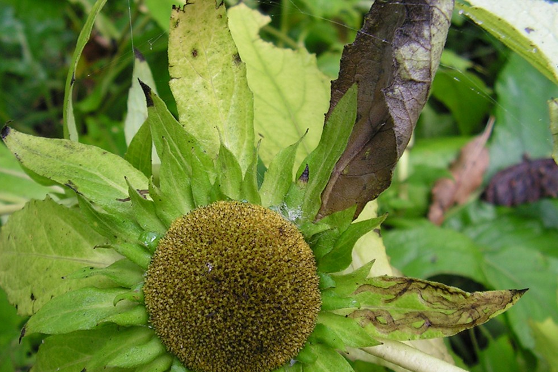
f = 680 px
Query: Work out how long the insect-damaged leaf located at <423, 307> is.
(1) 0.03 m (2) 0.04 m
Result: 1
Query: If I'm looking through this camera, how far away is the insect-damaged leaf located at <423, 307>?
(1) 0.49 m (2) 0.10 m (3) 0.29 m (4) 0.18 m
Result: 2
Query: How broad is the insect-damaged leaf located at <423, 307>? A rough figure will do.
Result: 0.01 m.
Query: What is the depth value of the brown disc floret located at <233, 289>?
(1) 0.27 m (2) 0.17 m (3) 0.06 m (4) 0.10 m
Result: 4
